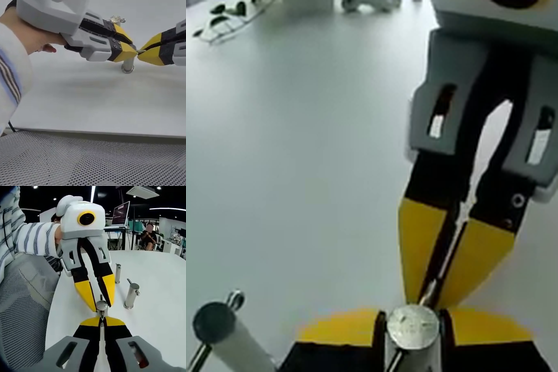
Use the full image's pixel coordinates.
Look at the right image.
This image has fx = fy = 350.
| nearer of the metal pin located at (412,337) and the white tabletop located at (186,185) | The metal pin. |
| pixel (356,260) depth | 9 inches. |
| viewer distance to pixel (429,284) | 6 inches. |
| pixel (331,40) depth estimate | 23 inches. |
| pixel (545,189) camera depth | 5 inches. |
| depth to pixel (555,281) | 8 inches. |
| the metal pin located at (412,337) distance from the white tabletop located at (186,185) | 10 inches. |
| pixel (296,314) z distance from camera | 8 inches. |
